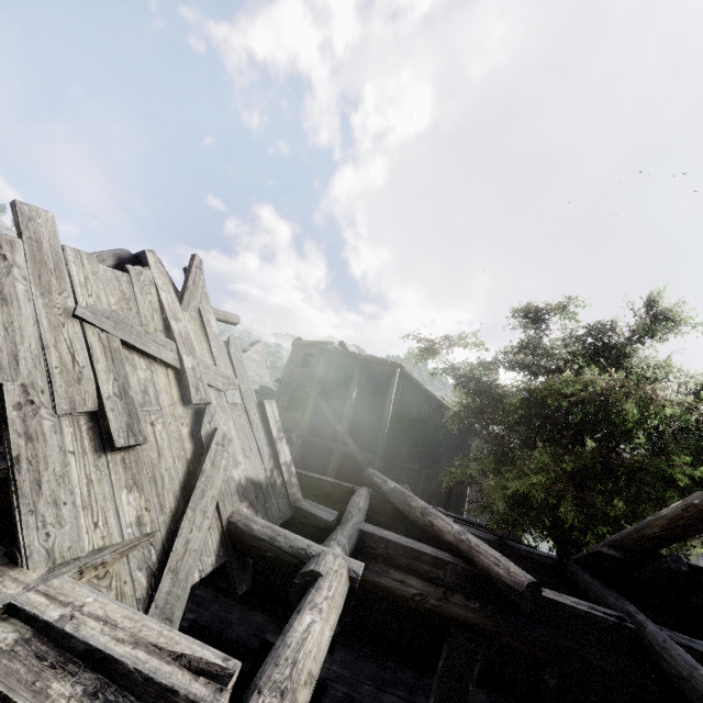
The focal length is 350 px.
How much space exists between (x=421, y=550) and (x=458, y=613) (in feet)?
3.22

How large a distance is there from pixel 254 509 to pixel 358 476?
1748 cm

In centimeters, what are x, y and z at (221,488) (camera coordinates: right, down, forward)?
(-167, 175, 450)

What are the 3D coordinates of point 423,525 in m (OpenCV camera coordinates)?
(1.38, 3.34, 6.75)

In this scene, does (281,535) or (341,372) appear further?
(341,372)

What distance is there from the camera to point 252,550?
433 cm

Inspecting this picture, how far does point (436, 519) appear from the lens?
6.56 metres

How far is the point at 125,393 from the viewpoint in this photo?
3.92m

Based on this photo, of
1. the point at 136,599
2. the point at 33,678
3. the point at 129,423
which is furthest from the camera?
the point at 129,423

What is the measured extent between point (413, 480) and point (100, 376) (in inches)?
785

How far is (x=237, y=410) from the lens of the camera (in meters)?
5.70

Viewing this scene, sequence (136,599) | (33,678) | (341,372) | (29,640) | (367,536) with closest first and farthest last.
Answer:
(33,678)
(29,640)
(136,599)
(367,536)
(341,372)

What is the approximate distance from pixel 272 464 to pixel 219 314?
2857 mm

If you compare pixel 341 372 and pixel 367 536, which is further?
pixel 341 372

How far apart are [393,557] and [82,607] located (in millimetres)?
4358

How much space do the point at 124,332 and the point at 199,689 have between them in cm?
365

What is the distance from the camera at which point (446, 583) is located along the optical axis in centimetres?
548

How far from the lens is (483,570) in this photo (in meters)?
5.35

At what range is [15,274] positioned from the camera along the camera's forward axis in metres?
3.53

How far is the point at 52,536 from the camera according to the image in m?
2.86

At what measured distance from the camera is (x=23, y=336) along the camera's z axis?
334cm

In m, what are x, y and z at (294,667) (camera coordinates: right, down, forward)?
(-0.38, 2.13, 2.38)
